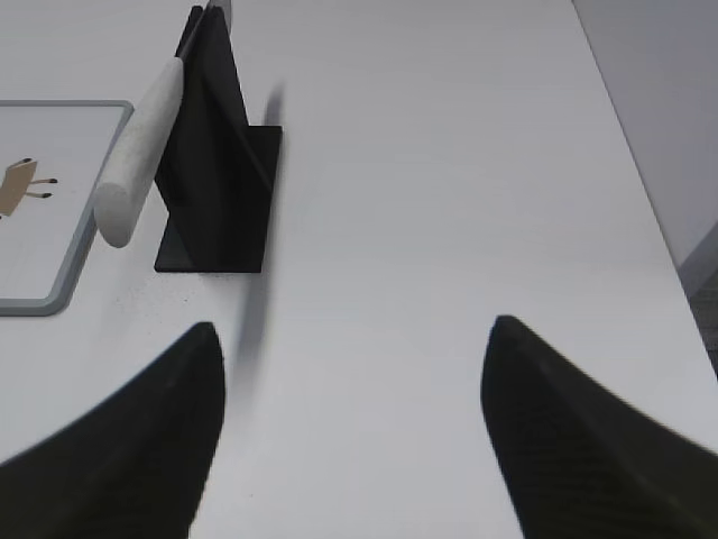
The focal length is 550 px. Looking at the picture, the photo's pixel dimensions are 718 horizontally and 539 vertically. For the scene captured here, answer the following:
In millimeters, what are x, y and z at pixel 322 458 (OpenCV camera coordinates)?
(-23, 124, 327)

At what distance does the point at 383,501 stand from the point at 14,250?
321 mm

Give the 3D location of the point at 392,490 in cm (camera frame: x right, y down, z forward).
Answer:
(1.8, 13.8, 31.7)

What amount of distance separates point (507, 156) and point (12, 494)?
451 millimetres

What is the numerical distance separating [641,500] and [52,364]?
384 millimetres

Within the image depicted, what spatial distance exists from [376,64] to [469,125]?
0.120 metres

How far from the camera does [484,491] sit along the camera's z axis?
316 millimetres

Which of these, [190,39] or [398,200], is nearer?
[190,39]

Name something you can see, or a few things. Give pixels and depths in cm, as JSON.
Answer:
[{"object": "stand", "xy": [219, 168], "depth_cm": 39.7}]

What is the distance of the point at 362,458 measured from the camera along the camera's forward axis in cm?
32.7

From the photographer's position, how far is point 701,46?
39.5 cm

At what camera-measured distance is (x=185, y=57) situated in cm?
35.0

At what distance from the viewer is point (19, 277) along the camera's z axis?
39.8 cm

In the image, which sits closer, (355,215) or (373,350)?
(373,350)

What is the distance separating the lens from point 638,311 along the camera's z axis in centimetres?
38.3

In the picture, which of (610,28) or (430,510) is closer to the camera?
(430,510)

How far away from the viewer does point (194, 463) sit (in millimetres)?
95

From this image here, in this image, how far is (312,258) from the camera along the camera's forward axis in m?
0.412
